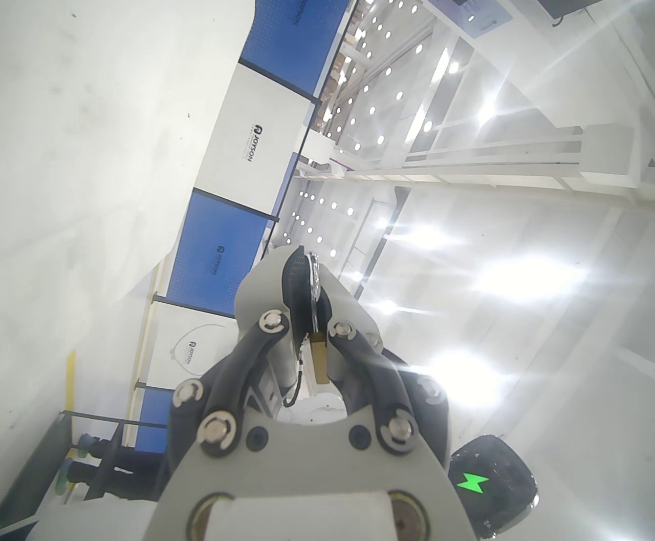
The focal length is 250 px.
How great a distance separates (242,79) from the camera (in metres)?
2.482

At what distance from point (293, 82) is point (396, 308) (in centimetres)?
412.6

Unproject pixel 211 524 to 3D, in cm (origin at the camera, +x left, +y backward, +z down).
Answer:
(2.1, -4.4, 5.0)

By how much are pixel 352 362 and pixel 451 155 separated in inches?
215.33

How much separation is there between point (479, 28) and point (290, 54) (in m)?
2.135

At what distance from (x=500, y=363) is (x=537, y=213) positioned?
284.1 centimetres

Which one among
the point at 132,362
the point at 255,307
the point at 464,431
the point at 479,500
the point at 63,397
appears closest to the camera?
the point at 255,307

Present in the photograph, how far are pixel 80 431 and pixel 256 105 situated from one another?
3.426 metres

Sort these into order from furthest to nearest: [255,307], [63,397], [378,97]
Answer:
[378,97], [63,397], [255,307]

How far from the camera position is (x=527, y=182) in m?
4.068

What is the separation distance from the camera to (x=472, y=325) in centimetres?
416.9

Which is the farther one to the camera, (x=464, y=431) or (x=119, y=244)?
(x=464, y=431)

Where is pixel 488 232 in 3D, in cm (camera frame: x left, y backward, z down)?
(-300.4, -422.2, -67.3)

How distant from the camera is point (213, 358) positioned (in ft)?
12.786

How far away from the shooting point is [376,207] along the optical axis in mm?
5682

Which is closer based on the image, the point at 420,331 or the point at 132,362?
the point at 132,362

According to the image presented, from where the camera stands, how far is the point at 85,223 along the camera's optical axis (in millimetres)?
213

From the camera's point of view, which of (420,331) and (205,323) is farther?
(420,331)

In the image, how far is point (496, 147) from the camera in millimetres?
3991

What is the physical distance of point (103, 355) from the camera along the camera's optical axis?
2.156 metres

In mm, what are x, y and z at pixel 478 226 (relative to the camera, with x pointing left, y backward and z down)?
(-2876, -4327, -798)

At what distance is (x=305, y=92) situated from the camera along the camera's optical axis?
2640 mm

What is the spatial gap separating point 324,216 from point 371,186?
5.302 feet
